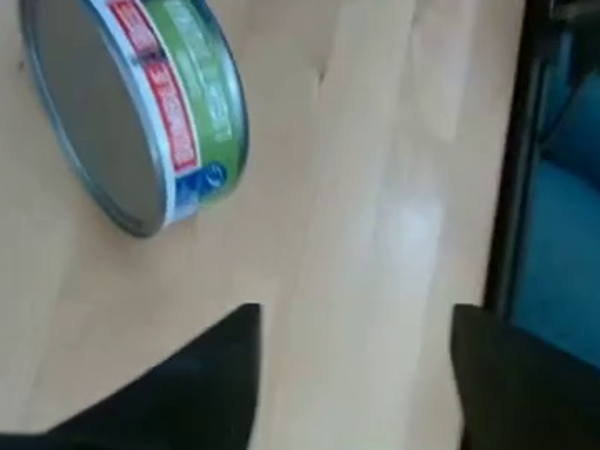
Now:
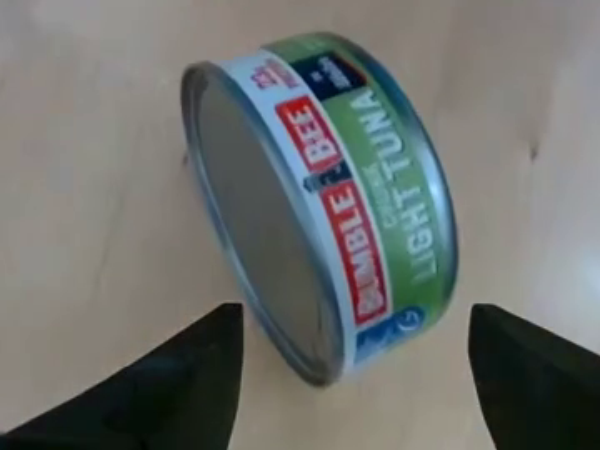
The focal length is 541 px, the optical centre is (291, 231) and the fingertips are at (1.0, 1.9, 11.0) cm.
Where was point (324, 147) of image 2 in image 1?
[145, 35]
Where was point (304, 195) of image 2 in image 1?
[131, 68]
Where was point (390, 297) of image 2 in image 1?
[199, 151]
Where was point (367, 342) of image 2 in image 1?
[184, 189]
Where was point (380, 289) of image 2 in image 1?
[191, 144]
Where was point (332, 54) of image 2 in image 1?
out of view
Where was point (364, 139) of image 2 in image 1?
[175, 30]
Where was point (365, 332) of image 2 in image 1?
[182, 179]
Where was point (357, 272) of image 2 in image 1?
[173, 127]
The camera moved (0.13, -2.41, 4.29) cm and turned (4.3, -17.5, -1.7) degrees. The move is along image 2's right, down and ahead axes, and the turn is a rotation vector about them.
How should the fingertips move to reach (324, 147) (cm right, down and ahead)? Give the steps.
Match in image 1: (145, 35)
Lens distortion: small
Without the rotation = (145, 35) rotated by (-4.3, 17.5, 1.7) degrees = (320, 84)
Parallax in y = 84 − 147 = -63 px
Pixels from centre = 84 − 231 = -147 px
Depth = (focal length × move down − pixels from centre × move ahead) / parallax = (541 × (-2.41) − (-147) × 4.29) / (-63) = (-1303.81 − (-630.63)) / (-63) = -673.18 / (-63) = 10.7 cm
Right of the camera = (x − centre x) × depth / focal length = (324 − 291) × 10.7 / 541 = 0.7 cm
Down from the camera = (y − centre y) × depth / focal length = (147 − 231) × 10.7 / 541 = -1.7 cm
Offset = (right, down, depth) − fingertips = (0.7, -1.7, 10.7) − (1.0, 1.9, 11.0) = (-0.3, -3.6, -0.3) cm
Would the fingertips close on that exact spot? no
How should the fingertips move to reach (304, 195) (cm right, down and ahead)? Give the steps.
Match in image 1: (131, 68)
Lens distortion: small
Without the rotation = (131, 68) rotated by (-4.3, 17.5, 1.7) degrees = (306, 115)
Parallax in y = 115 − 195 = -80 px
Pixels from centre = 115 − 231 = -116 px
Depth = (focal length × move down − pixels from centre × move ahead) / parallax = (541 × (-2.41) − (-116) × 4.29) / (-80) = (-1303.81 − (-497.64)) / (-80) = -806.17 / (-80) = 10.1 cm
Right of the camera = (x − centre x) × depth / focal length = (304 − 291) × 10.1 / 541 = 0.2 cm
Down from the camera = (y − centre y) × depth / focal length = (195 − 231) × 10.1 / 541 = -0.7 cm
Offset = (right, down, depth) − fingertips = (0.2, -0.7, 10.1) − (1.0, 1.9, 11.0) = (-0.8, -2.6, -0.9) cm
Would the fingertips close on that exact spot? no
